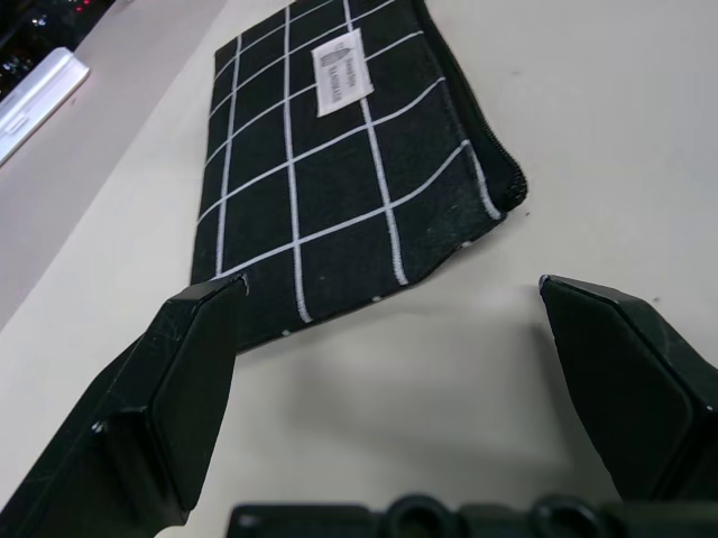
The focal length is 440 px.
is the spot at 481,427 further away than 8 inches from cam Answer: no
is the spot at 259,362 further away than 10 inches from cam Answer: no
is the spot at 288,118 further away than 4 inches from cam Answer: yes
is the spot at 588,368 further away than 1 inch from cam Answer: yes
